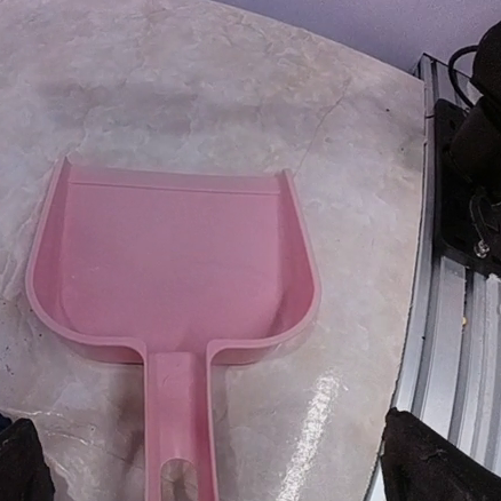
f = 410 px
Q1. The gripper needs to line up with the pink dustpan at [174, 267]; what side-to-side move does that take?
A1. left by 1.9 cm

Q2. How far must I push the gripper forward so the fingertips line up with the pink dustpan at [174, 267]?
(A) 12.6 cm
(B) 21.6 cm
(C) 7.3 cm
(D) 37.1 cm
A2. (A)

